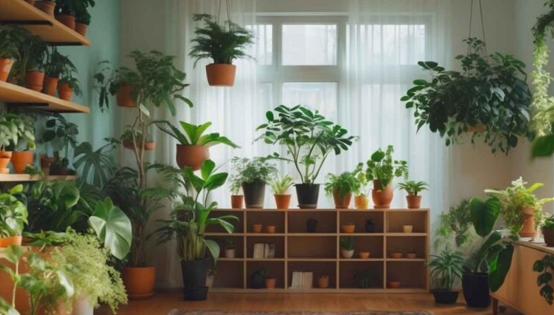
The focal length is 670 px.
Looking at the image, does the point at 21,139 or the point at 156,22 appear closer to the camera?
the point at 21,139

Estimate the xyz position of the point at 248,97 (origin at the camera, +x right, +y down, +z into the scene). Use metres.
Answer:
(-0.28, -0.58, 6.48)

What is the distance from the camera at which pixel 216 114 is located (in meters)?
6.48

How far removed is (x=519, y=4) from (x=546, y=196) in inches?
76.6

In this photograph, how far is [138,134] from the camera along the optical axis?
6.09 meters

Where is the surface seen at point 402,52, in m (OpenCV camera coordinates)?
(1.21, -1.00, 6.41)

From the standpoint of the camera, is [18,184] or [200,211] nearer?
[18,184]

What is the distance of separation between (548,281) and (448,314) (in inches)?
50.3

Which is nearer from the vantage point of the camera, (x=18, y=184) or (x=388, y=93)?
(x=18, y=184)

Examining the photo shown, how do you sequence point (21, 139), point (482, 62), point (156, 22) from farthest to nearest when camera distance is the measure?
point (156, 22), point (482, 62), point (21, 139)

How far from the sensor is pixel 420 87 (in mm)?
5715

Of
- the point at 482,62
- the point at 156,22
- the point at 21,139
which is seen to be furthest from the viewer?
the point at 156,22

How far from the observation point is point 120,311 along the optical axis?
5.28 metres

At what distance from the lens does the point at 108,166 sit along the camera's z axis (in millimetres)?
5792

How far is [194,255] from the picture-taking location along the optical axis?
5864 millimetres

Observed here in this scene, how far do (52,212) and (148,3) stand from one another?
9.07ft

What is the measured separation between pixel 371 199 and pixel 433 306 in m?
1.31

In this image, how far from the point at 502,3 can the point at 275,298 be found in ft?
11.7

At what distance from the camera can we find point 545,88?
5.12 m

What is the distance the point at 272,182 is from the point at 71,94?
210 cm

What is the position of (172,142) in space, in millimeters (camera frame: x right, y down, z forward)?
(-1014, -141, 6510)

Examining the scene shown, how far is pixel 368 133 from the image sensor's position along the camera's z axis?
640 cm

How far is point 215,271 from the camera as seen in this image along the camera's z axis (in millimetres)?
6367
